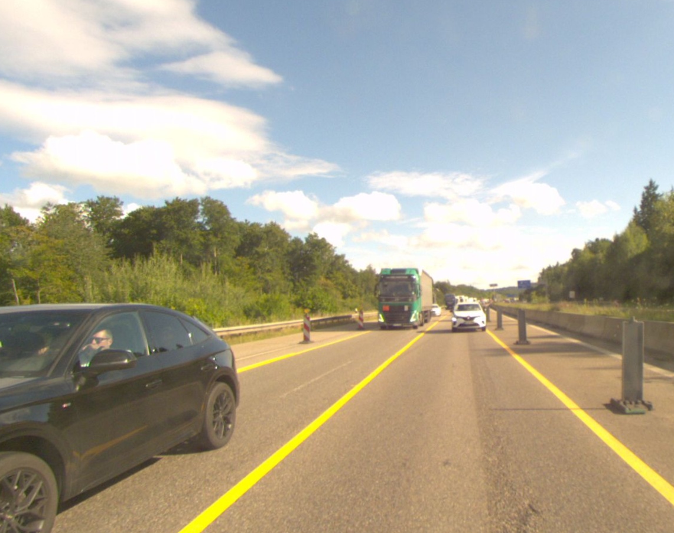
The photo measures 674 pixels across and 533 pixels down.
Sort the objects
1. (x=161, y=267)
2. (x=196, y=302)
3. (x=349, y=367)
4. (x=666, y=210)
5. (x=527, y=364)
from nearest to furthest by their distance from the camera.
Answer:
(x=527, y=364)
(x=349, y=367)
(x=196, y=302)
(x=161, y=267)
(x=666, y=210)

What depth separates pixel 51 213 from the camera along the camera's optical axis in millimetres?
79082

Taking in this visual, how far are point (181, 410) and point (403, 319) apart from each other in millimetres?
27472

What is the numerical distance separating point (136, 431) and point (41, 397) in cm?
92

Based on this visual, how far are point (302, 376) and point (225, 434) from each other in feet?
22.8

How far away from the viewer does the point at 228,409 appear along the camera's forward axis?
6400mm

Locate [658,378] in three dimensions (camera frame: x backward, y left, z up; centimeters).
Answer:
(-943, -637, -219)

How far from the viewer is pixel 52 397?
4.19 metres

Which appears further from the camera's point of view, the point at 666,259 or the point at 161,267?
the point at 666,259

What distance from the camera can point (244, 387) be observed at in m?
11.7

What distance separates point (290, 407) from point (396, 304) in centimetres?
2361

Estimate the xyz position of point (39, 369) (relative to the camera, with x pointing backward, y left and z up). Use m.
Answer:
(-5.69, 2.67, -0.99)

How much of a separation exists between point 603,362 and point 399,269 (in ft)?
70.9

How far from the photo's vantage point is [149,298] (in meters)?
49.9

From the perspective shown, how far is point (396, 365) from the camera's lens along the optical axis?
46.5ft

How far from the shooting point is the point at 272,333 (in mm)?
29684

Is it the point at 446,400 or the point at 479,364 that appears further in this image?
the point at 479,364

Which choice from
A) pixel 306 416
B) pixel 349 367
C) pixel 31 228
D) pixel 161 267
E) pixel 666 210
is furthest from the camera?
pixel 31 228

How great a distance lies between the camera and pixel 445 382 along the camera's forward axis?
1074 cm

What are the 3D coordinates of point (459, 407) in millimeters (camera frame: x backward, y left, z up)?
(-8149, -1959, -2221)

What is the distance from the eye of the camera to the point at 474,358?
14.9 meters

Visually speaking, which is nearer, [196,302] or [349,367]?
[349,367]

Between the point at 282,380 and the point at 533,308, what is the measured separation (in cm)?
3382
